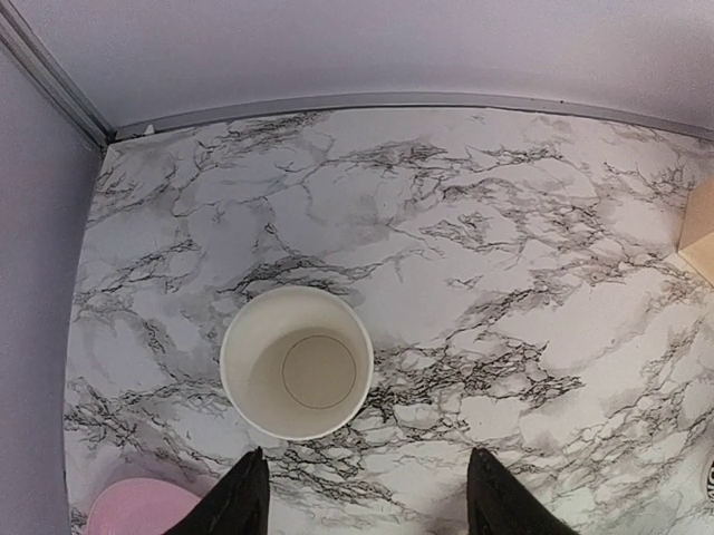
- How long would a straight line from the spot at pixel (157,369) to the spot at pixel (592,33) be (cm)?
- About 59.1 cm
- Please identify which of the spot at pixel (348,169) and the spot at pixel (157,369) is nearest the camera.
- The spot at pixel (157,369)
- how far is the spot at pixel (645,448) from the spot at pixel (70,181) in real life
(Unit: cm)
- About 74.8 cm
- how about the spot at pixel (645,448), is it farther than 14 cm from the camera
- Yes
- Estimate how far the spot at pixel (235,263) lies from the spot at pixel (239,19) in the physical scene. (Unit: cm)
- About 25.6 cm
